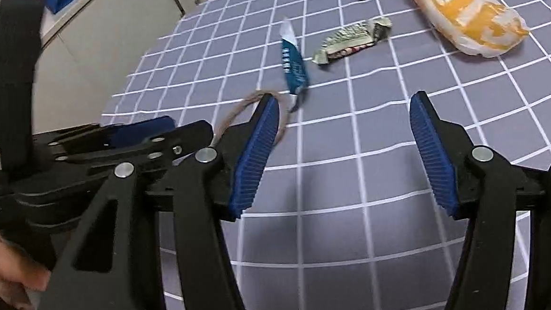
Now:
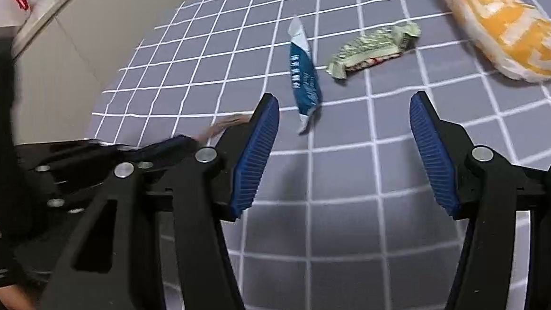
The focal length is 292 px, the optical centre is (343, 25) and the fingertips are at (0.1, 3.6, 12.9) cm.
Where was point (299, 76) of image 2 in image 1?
[289, 64]
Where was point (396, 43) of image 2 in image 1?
[370, 33]
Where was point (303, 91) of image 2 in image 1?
[293, 75]
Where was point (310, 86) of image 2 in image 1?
[298, 72]
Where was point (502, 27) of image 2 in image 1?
[457, 11]
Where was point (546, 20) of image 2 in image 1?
[499, 4]
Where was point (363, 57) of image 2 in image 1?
[342, 46]
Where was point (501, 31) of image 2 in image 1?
[456, 14]
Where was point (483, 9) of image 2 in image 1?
out of view
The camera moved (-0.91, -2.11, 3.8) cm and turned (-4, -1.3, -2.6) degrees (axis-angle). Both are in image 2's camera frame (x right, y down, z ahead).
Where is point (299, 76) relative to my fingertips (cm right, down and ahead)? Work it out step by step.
In image 1: (289, 64)
Lens distortion: small
With the camera's turn undone = (289, 64) rotated by (4, 1.3, 2.6) degrees = (295, 41)
Disparity in y = 41 − 76 = -35 px
Pixels from centre = 41 − 25 = 16 px
Depth = (focal length × move down − pixels from centre × move ahead) ÷ disparity = (292 × (-2.11) − 16 × 3.8) ÷ (-35) = (-616.12 − 60.8) ÷ (-35) = -676.92 ÷ (-35) = 19.3 cm
Right of the camera = (x − centre x) × depth ÷ focal length = (299 − 343) × 19.3 ÷ 292 = -2.9 cm
Down from the camera = (y − centre y) × depth ÷ focal length = (76 − 25) × 19.3 ÷ 292 = 3.4 cm
Offset = (right, down, depth) − fingertips = (-2.9, 3.4, 19.3) − (0.1, 3.6, 12.9) = (-3.0, -0.2, 6.4) cm
Between the fingers? no
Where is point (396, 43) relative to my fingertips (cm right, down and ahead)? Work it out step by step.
In image 1: (370, 33)
Lens distortion: small
With the camera's turn undone = (370, 33) rotated by (4, 1.3, 2.6) degrees = (377, 14)
Disparity in y = 14 − 43 = -29 px
Pixels from centre = 14 − 25 = -11 px
Depth = (focal length × move down − pixels from centre × move ahead) ÷ disparity = (292 × (-2.11) − (-11) × 3.8) ÷ (-29) = (-616.12 − (-41.8)) ÷ (-29) = -574.32 ÷ (-29) = 19.8 cm
Right of the camera = (x − centre x) × depth ÷ focal length = (396 − 343) × 19.8 ÷ 292 = 3.6 cm
Down from the camera = (y − centre y) × depth ÷ focal length = (43 − 25) × 19.8 ÷ 292 = 1.2 cm
Offset = (right, down, depth) − fingertips = (3.6, 1.2, 19.8) − (0.1, 3.6, 12.9) = (3.5, -2.4, 6.9) cm
Between the fingers? no
